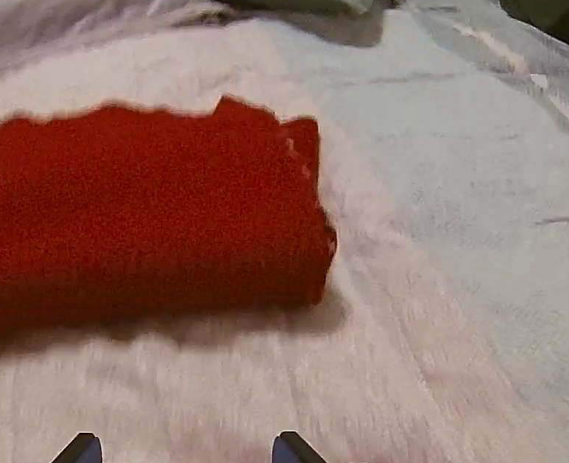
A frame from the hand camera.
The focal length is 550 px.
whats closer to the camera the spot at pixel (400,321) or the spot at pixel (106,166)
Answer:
The spot at pixel (400,321)
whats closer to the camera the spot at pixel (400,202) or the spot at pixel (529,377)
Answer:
The spot at pixel (529,377)
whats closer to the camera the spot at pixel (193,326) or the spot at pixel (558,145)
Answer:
The spot at pixel (193,326)
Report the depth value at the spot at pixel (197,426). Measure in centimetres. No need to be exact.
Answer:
Approx. 22 centimetres
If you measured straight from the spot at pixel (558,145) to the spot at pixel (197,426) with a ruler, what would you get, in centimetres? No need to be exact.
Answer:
Approx. 38 centimetres
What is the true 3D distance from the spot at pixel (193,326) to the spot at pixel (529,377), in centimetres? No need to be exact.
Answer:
Approx. 17 centimetres
